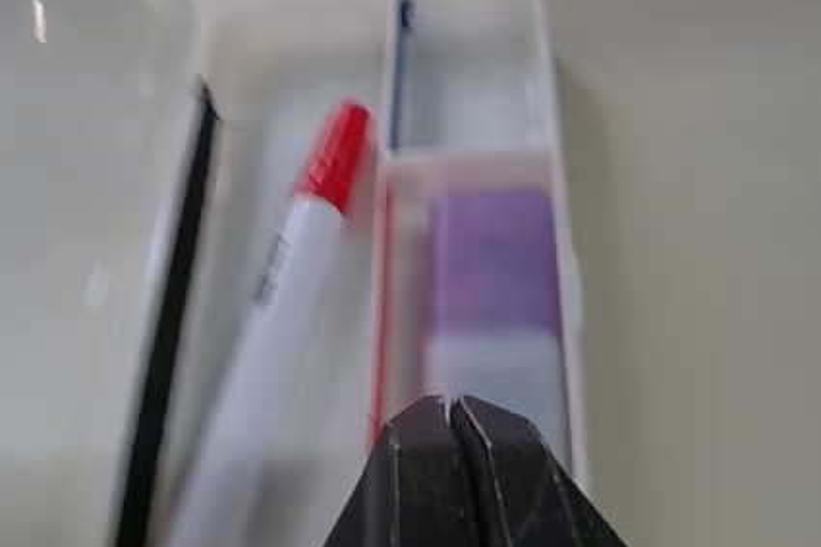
For a 0.01 m opening, is the purple cap narrow enough? Answer in JSON. Answer: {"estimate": false}
